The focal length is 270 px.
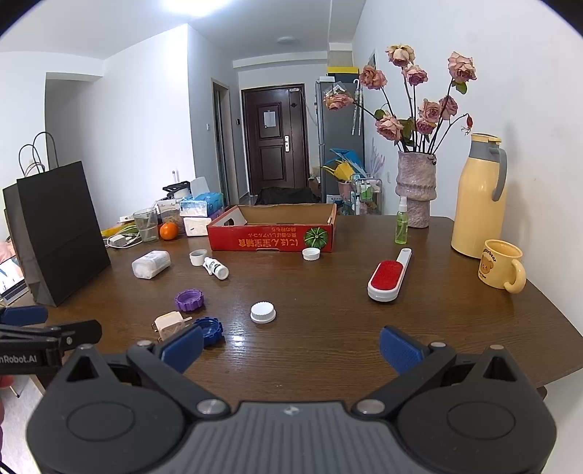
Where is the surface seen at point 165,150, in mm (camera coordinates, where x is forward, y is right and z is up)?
(2727, -1483, 1319)

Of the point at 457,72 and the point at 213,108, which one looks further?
the point at 213,108

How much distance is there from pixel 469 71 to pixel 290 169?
4631mm

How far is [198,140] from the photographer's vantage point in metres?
2.866

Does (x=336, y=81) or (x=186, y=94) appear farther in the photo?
(x=336, y=81)

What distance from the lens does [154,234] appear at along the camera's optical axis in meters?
0.828

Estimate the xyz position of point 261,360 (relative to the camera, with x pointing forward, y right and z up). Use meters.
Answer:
(0.345, -0.042, -0.130)

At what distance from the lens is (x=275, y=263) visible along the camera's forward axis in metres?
0.613

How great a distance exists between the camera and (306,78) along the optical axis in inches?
158.65

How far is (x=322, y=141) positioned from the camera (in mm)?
3058

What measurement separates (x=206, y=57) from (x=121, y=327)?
12.504 feet

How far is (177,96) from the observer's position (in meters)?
2.449

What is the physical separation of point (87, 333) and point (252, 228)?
0.525 meters

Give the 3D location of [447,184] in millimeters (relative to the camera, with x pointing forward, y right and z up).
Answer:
(1021, 683, 347)

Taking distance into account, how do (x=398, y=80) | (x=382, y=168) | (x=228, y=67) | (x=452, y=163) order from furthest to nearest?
(x=228, y=67)
(x=382, y=168)
(x=398, y=80)
(x=452, y=163)

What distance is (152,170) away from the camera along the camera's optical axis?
2.832m

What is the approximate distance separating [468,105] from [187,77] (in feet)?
9.450

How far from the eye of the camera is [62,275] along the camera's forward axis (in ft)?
1.620

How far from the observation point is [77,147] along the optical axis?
271.0 cm

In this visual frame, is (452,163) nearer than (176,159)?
Yes

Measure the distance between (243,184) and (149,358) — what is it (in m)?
4.945

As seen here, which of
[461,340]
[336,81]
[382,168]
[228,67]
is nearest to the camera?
[461,340]

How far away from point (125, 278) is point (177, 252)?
0.175 m
